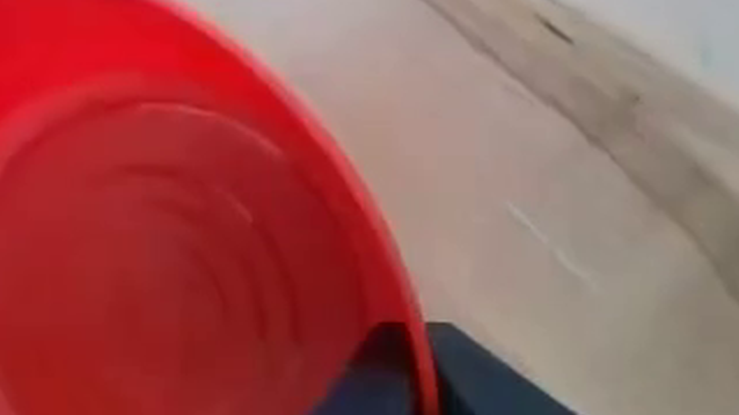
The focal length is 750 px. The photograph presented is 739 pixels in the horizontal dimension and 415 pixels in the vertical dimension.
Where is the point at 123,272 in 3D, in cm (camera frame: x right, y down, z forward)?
(-4.6, 1.2, 14.0)

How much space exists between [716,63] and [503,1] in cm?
3.5

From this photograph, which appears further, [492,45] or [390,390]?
[492,45]

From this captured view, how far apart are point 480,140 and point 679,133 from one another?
0.032m

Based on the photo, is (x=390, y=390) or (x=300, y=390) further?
(x=300, y=390)

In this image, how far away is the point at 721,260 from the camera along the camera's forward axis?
11.9 cm

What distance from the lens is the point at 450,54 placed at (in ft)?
0.426

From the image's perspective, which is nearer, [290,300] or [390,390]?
[390,390]

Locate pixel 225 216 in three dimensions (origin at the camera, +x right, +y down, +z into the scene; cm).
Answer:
(-2.6, 0.2, 13.5)

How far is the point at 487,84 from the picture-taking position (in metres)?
0.128

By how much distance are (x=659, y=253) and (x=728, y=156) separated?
0.018 m

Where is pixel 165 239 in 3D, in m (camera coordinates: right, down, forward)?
(-0.037, 0.006, 0.138)

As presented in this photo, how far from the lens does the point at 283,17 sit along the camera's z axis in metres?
0.139

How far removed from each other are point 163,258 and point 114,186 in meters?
0.016

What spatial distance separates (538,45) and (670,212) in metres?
0.034

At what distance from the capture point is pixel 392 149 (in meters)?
0.134

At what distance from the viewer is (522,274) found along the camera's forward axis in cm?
12.9

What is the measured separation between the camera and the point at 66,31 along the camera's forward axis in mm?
125

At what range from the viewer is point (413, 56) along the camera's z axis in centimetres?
13.2

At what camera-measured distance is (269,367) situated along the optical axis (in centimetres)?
13.5

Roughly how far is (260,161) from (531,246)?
4.9cm
